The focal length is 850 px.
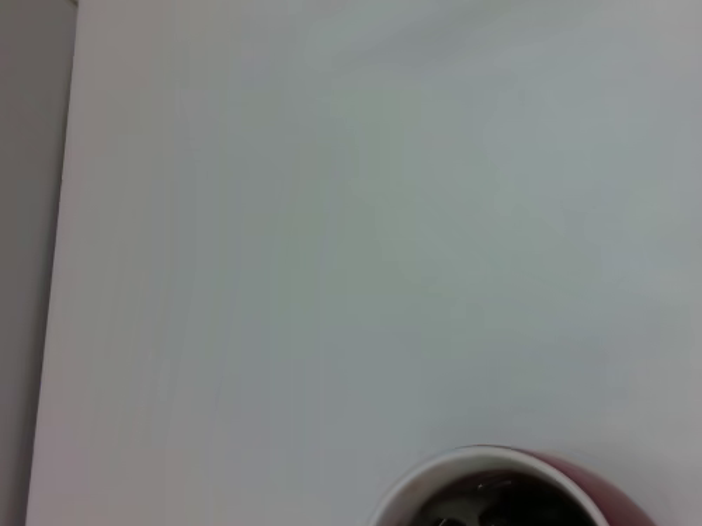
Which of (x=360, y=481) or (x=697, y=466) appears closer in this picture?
(x=697, y=466)

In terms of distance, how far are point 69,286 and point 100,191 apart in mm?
59

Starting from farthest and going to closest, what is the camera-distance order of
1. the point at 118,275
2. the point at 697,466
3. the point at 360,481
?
the point at 118,275
the point at 360,481
the point at 697,466

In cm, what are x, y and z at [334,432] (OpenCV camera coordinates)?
(-0.7, 7.3, 36.8)

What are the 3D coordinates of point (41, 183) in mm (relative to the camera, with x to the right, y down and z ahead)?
(-183, -47, 503)

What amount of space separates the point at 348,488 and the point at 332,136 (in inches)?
6.89

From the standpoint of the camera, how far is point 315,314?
1.298 feet

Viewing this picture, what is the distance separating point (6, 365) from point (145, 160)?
135 mm

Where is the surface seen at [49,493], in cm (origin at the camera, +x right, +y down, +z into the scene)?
(-14.9, 11.4, 42.4)

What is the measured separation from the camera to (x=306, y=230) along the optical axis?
416 mm

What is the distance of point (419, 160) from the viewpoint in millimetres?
402

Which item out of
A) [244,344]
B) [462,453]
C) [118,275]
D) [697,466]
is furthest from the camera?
[118,275]

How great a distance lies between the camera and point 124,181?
487 mm

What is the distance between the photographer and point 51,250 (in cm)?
49.8

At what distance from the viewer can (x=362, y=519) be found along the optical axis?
348mm

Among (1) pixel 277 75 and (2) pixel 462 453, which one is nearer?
(2) pixel 462 453

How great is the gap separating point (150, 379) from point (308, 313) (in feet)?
0.298

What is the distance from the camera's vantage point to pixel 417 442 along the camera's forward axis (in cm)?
35.0

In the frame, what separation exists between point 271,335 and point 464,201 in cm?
10.9

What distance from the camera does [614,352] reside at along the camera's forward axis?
32.9 cm

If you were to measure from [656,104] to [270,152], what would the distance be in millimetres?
189

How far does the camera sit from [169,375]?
420 millimetres

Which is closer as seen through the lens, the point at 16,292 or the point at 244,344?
the point at 244,344
